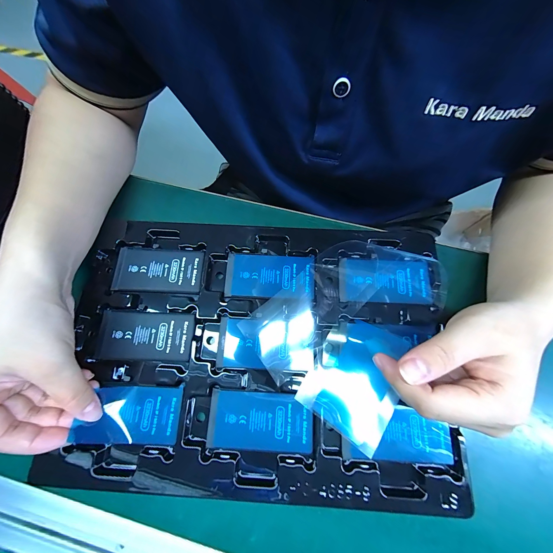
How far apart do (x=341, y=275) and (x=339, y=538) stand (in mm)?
206

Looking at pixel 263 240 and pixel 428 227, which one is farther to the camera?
pixel 428 227

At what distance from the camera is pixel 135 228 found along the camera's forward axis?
26.1 centimetres

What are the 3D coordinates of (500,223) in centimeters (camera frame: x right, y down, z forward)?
(22.5, -5.3, 25.9)

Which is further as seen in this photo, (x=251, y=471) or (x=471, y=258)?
(x=471, y=258)

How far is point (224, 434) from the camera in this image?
8.25 inches

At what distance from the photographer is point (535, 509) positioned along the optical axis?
7.84 inches

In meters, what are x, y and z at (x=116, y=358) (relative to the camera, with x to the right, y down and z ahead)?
(-0.142, 0.073, 0.230)

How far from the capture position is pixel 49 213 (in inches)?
8.01

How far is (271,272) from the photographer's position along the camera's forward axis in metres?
0.251

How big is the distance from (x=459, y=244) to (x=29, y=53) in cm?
218.3

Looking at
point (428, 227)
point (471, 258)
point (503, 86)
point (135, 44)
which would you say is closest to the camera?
point (503, 86)

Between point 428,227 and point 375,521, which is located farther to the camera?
point 428,227

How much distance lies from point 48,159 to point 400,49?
0.280m

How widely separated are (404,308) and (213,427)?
0.195 metres

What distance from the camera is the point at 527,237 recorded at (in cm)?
22.4

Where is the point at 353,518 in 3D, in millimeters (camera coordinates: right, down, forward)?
(59, 185, 197)

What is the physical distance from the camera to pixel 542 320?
0.171 m

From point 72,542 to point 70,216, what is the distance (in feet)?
0.856

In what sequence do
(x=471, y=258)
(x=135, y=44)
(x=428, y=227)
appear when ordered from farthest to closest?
(x=428, y=227) → (x=471, y=258) → (x=135, y=44)

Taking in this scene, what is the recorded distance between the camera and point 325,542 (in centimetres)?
19.4

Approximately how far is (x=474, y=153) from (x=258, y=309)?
21.8 centimetres

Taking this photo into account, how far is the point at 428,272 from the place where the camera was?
0.247 metres
